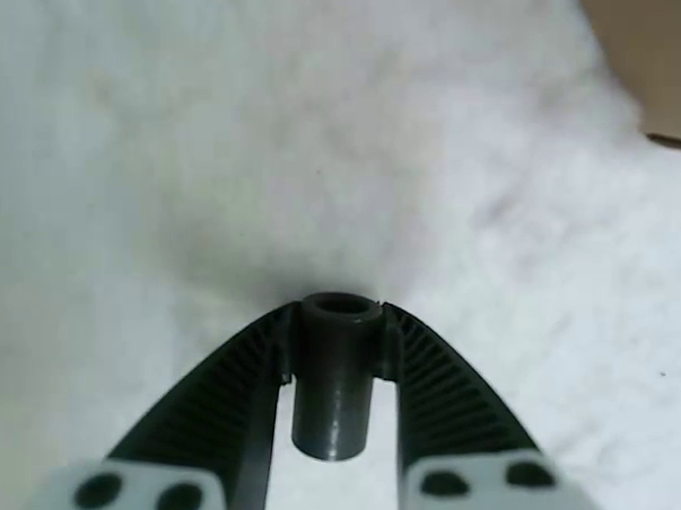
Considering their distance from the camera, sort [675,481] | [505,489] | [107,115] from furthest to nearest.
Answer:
[675,481]
[107,115]
[505,489]

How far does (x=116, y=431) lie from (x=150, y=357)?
24mm

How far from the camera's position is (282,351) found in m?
0.112

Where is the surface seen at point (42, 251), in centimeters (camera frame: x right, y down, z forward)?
(-7.1, -0.1, 12.2)

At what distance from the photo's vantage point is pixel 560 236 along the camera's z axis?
130 millimetres

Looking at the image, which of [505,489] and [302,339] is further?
[302,339]

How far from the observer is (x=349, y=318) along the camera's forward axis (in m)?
0.115

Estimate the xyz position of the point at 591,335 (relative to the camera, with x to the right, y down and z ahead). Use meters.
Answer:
(0.069, 0.022, 0.140)

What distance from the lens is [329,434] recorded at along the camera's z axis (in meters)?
0.120

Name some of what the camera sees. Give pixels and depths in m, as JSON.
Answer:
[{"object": "sleeve", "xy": [335, 384], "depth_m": 0.117}]

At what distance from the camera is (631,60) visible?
11.1 cm

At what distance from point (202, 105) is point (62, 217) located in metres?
0.042

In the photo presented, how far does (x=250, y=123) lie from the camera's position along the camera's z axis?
0.383 ft

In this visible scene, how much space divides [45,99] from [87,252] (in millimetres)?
35

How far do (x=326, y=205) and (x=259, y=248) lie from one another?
20 mm

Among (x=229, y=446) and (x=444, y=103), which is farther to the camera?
(x=444, y=103)

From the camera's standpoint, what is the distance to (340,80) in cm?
11.5

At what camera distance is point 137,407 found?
0.445 feet
